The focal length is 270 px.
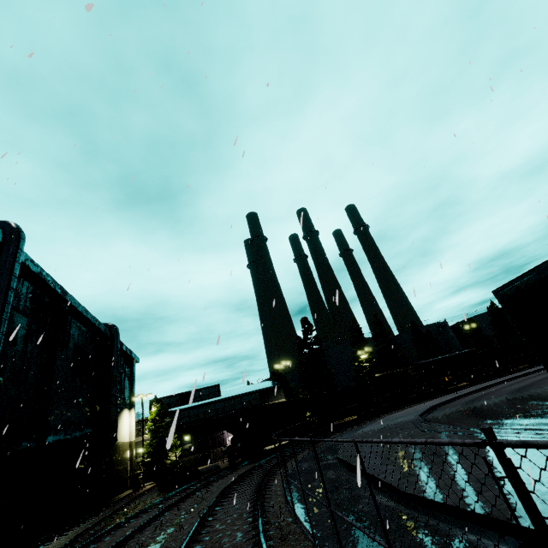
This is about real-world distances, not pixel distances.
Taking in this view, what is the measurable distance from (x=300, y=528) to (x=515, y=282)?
7.88 metres

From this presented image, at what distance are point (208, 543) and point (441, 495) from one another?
6.37 metres

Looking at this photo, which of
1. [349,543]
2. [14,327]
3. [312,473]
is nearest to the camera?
[349,543]

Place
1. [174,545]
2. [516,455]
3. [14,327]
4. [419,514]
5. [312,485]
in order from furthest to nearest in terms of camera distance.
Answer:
[14,327] → [312,485] → [174,545] → [516,455] → [419,514]

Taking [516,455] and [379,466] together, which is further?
[379,466]

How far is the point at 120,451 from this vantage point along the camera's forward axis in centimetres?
3119

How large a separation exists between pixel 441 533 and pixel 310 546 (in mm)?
2709

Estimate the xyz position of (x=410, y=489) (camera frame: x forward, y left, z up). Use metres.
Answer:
(7.42, -3.70, -5.83)

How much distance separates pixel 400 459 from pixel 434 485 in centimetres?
412

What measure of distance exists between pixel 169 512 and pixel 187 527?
4.31 meters

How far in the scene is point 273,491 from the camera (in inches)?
460

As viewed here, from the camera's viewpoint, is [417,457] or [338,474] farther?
[338,474]

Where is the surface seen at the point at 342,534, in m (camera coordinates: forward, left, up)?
(6.32, -1.59, -6.02)

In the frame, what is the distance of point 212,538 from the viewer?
8016 millimetres

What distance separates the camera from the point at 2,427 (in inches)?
596

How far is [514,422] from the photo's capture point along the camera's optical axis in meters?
12.8

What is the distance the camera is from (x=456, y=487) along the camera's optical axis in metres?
6.70

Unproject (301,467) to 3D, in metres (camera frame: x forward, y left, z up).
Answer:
(15.91, -1.62, -11.26)

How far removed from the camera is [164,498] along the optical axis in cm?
1672

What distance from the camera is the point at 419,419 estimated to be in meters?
20.4

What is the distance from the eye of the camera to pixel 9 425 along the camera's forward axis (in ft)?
51.3

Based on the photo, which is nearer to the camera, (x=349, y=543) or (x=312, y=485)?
(x=349, y=543)

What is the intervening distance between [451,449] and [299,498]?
595cm
